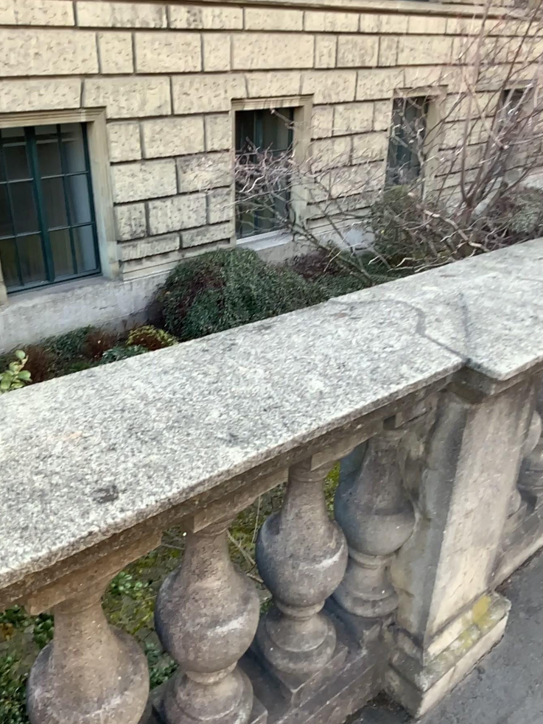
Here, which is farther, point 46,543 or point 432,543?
point 432,543

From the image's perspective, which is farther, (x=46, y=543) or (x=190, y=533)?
(x=190, y=533)

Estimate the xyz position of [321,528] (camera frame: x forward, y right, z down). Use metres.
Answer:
(1.35, 0.10, 0.34)

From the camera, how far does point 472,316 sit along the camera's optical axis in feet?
4.32

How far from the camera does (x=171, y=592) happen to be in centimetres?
120

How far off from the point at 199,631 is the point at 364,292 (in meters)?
0.76

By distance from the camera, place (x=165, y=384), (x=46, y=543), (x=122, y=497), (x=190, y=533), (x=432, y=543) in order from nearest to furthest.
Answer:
1. (x=46, y=543)
2. (x=122, y=497)
3. (x=165, y=384)
4. (x=190, y=533)
5. (x=432, y=543)

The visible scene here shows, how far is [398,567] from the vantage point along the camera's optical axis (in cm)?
163

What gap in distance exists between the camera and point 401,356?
1.13m

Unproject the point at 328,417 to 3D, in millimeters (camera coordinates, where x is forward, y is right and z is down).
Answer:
(959, 84, 82)

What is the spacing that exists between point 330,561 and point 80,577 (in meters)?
0.62

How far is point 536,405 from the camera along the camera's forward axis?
1.58 metres

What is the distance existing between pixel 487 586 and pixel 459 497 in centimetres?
67

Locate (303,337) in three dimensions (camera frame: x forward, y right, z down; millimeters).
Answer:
(1158, 57, -43)

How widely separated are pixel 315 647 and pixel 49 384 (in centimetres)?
93

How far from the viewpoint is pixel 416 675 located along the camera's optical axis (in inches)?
66.4

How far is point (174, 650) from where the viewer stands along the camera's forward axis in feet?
4.08

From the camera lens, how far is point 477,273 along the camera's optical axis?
158 cm

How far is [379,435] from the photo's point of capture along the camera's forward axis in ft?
4.73

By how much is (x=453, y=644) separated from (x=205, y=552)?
95 cm

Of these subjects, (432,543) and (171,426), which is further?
(432,543)

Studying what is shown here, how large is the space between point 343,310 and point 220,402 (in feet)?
1.43

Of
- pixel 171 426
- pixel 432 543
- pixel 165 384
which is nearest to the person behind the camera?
pixel 171 426
